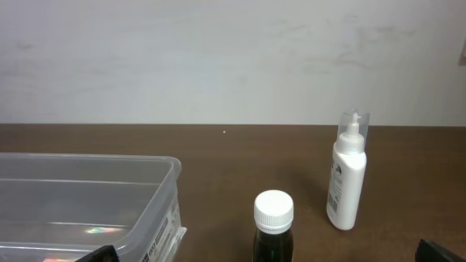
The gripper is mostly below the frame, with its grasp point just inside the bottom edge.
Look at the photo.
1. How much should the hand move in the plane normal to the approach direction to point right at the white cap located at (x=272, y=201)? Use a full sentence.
It's 12 mm right and 48 mm down in the gripper's frame.
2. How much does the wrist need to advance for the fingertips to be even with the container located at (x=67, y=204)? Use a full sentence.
Looking down the gripper's axis, the fingertips are behind the container located at (x=67, y=204) by 217 mm.
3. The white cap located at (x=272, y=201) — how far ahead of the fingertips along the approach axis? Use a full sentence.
The remaining forward travel before the fingers are even with the white cap located at (x=272, y=201) is 109 mm.
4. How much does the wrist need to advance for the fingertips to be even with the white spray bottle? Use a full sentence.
Moving straight along its axis, the tool tip reaches the level of the white spray bottle after 202 mm.
